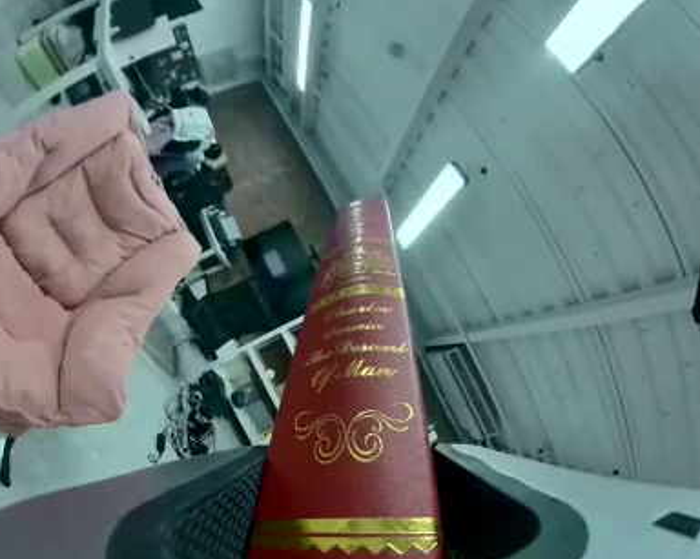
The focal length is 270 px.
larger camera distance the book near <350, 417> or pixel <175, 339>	pixel <175, 339>
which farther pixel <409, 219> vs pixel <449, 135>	pixel <409, 219>
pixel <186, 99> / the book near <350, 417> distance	3.83m
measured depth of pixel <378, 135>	3.04m
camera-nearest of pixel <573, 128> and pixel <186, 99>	pixel <573, 128>
